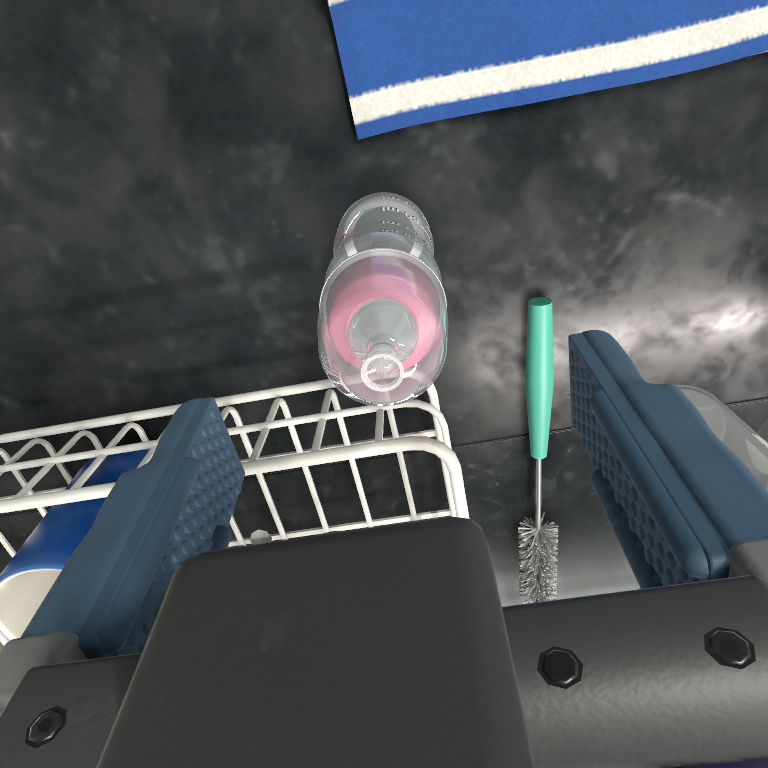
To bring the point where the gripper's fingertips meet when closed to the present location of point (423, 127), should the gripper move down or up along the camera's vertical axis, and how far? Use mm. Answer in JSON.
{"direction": "up", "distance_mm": 131}

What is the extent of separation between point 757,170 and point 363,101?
20.0cm

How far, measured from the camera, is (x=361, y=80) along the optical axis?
0.26m

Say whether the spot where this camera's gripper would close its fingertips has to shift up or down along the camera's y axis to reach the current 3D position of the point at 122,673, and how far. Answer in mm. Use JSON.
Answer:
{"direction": "down", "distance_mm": 30}

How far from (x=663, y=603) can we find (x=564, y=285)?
27.3cm

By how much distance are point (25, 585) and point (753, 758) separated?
34.5cm

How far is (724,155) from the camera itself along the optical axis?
0.930ft

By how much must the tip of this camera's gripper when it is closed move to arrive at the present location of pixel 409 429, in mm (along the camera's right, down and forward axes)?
(13, 23, 211)

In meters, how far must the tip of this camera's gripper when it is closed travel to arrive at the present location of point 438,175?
0.17

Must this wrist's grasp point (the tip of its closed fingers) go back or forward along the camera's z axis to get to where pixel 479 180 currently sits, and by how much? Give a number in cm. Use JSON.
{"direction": "forward", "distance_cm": 13.2}

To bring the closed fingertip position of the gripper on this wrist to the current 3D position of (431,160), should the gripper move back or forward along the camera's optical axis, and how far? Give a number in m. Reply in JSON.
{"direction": "forward", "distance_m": 0.127}

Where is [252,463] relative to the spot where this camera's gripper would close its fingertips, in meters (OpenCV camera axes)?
(-0.063, 0.029, 0.102)

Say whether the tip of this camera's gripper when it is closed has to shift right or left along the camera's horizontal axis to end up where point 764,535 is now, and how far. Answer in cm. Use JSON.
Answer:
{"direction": "right", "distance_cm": 5.2}

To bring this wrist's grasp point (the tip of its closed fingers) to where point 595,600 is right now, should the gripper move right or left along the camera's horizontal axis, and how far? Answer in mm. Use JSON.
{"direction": "right", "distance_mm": 22}

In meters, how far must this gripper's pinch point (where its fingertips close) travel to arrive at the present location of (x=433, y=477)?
0.24

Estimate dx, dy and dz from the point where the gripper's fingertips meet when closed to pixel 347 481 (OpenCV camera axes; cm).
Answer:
(-2.8, 6.0, 23.4)

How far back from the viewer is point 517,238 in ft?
1.00

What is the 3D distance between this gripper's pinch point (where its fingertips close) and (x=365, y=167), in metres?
0.17

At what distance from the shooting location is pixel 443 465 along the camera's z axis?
1.161 ft

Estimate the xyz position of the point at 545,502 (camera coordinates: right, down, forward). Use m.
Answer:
(0.113, 0.083, 0.401)
